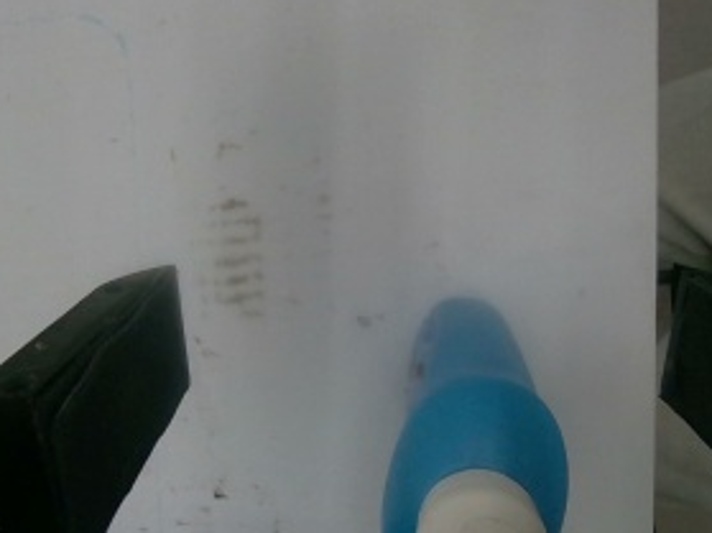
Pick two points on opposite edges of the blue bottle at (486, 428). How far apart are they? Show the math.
Actual size ≈ 4.3 cm
Edge pixels: (407, 428), (557, 428)
Size in the image = 557 - 407 = 150 px
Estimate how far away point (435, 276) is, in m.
0.318
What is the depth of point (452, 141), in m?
0.312
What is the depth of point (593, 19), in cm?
29.9
